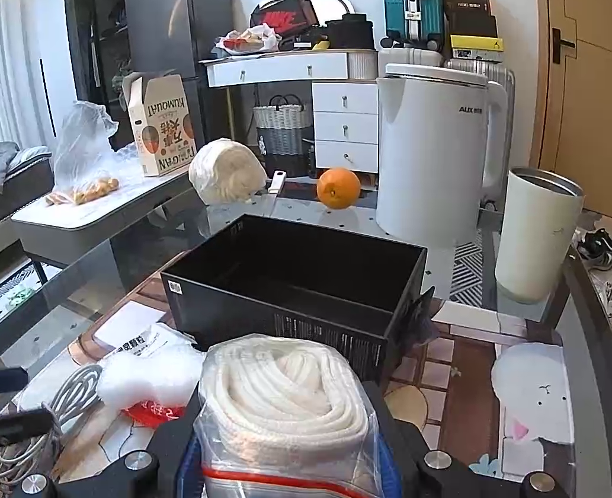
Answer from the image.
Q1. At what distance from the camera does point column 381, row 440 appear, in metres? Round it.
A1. Close to 0.08 metres.

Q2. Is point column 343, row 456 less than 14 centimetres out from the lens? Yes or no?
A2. yes

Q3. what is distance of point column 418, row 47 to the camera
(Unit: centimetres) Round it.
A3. 149 centimetres.

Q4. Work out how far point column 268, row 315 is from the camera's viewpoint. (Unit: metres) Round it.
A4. Approximately 0.23 metres.

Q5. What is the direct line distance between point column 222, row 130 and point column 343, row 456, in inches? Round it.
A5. 91 inches

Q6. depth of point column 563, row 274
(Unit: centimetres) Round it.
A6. About 39 centimetres.

